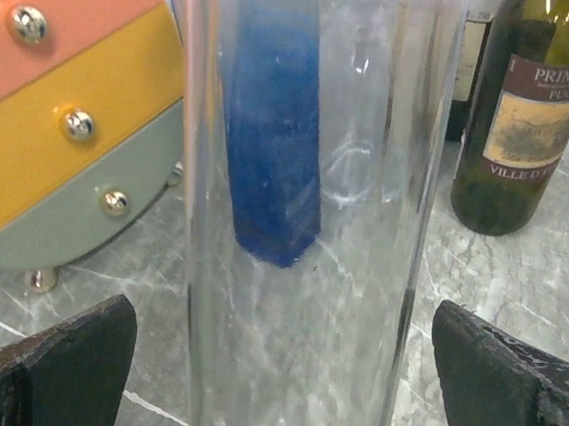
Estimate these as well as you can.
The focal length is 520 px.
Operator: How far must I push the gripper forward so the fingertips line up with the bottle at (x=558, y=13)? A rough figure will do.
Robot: 22 centimetres
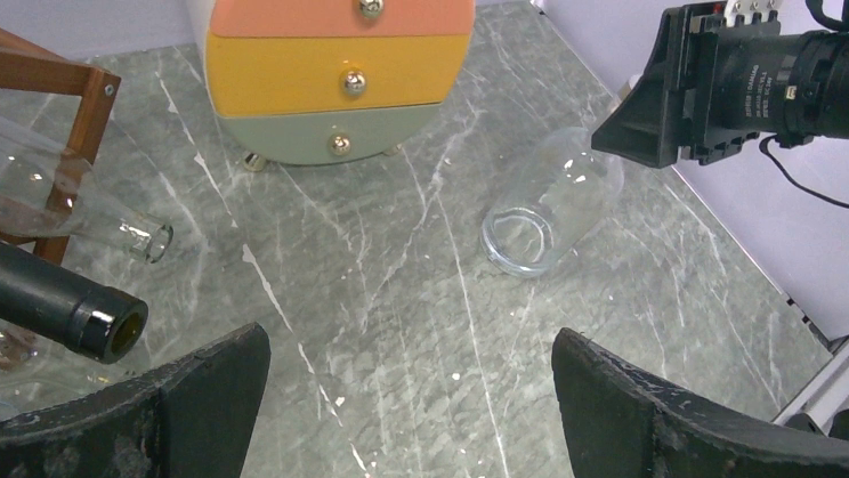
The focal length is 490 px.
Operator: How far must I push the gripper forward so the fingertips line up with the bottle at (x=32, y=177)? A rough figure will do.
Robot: 14 centimetres
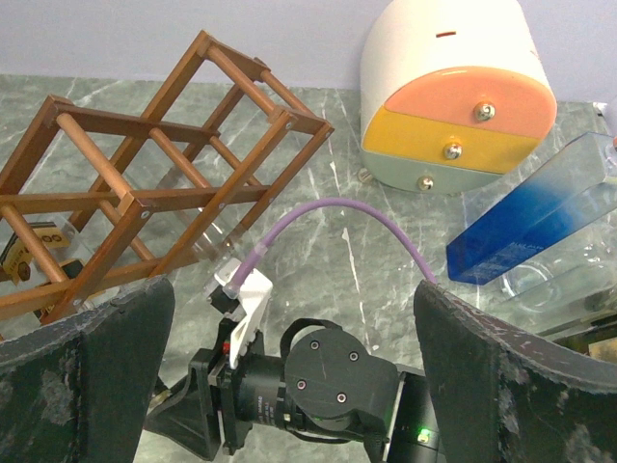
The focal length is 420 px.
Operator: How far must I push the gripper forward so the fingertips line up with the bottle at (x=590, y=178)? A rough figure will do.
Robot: 21 centimetres
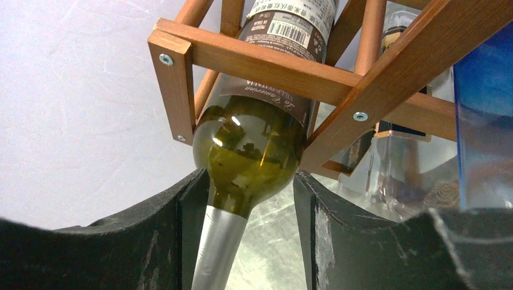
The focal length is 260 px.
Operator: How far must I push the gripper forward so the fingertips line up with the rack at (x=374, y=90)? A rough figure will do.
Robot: 1 centimetre
